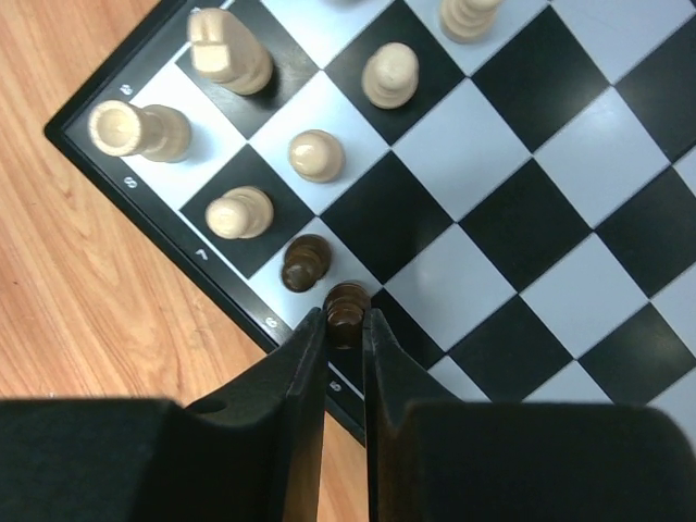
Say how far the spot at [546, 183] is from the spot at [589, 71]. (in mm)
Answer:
36 mm
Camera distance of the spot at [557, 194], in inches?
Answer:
5.8 in
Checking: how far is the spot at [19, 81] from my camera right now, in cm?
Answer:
15.7 cm
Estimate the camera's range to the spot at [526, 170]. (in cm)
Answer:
14.5 cm
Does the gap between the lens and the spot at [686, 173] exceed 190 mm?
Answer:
nope
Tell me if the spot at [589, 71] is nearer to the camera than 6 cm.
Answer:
nope
